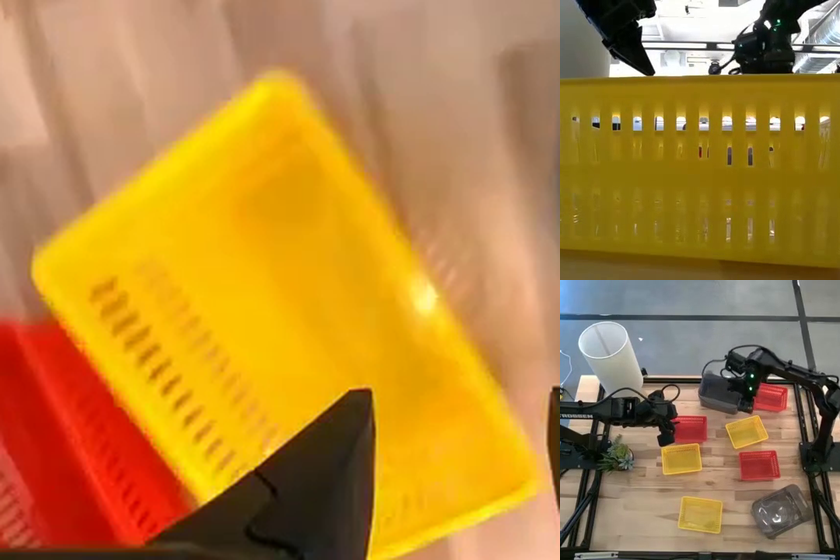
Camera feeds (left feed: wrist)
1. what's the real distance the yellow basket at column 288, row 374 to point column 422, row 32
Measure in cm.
14 centimetres.
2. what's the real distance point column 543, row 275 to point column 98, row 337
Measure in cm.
16 centimetres.
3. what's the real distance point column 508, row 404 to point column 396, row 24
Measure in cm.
15 centimetres.
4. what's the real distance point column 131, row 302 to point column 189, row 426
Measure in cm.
5 centimetres.
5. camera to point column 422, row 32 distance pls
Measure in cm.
22 centimetres.
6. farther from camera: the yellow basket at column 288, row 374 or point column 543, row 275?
The yellow basket at column 288, row 374.
